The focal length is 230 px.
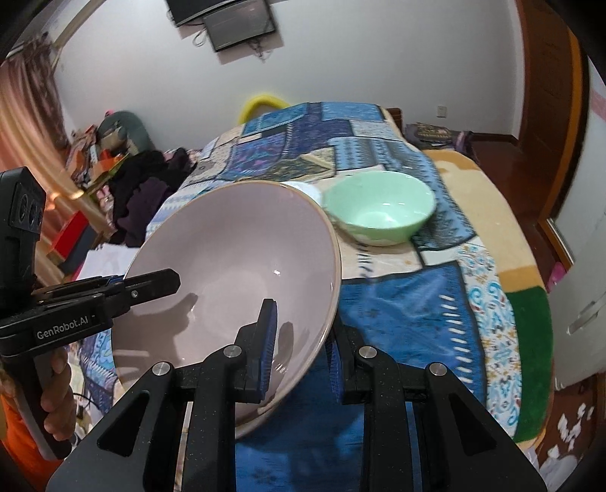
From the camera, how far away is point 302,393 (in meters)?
0.169

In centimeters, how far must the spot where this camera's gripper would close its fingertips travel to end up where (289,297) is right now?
1.5

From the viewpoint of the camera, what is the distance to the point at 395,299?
21.0 cm

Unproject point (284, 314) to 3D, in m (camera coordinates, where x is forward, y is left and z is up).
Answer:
(0.138, 0.007, -0.038)

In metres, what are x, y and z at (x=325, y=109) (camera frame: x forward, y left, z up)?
(0.640, -0.094, 0.452)

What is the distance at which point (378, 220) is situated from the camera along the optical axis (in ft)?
1.005

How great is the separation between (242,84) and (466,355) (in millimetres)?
1565

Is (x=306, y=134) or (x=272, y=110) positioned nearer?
(x=306, y=134)

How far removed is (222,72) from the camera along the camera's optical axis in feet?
3.489

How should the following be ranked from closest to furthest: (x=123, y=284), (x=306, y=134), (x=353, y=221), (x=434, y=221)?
1. (x=123, y=284)
2. (x=434, y=221)
3. (x=353, y=221)
4. (x=306, y=134)

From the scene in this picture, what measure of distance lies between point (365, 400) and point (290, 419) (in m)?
0.127

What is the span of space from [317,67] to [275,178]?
114.0cm

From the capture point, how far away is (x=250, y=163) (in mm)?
575

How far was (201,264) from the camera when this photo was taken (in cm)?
17.1

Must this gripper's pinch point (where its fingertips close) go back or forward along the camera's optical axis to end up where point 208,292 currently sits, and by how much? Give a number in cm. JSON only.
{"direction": "forward", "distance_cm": 3.7}

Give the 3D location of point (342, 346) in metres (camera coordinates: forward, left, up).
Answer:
(0.080, -0.017, -0.035)

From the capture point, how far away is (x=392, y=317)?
0.200 m

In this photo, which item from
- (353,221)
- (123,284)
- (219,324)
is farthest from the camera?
(353,221)

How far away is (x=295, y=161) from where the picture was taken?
48.9 cm

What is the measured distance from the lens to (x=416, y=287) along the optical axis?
0.209 meters

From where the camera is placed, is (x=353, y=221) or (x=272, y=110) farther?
(x=272, y=110)

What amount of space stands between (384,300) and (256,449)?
18.0cm

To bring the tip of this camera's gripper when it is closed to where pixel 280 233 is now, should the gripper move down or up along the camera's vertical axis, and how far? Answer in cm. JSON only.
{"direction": "up", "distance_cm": 4.8}

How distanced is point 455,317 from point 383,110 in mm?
697

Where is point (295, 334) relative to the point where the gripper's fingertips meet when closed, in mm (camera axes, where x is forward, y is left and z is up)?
(-7, 2, -9)

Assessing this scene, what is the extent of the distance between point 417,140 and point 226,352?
1.486 m
